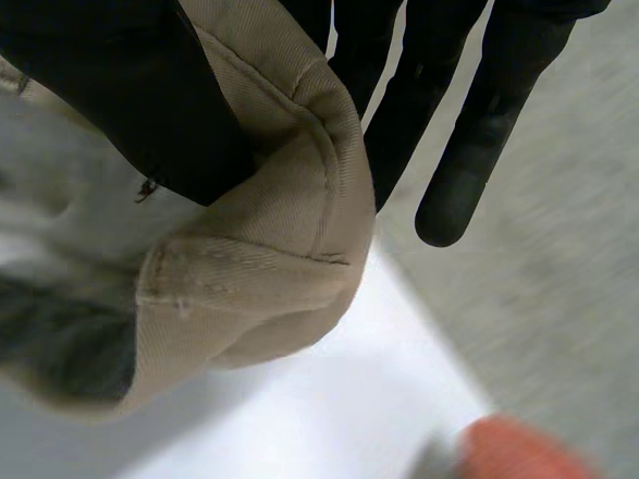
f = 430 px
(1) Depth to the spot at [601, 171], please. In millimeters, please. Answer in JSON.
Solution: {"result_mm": 506}
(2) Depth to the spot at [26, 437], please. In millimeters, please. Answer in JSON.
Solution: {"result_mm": 162}
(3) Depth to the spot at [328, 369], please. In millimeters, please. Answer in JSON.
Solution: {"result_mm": 333}
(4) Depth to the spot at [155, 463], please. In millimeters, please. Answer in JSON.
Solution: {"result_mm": 190}
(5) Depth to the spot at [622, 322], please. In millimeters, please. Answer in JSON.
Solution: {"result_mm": 523}
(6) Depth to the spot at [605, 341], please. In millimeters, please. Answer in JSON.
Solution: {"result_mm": 532}
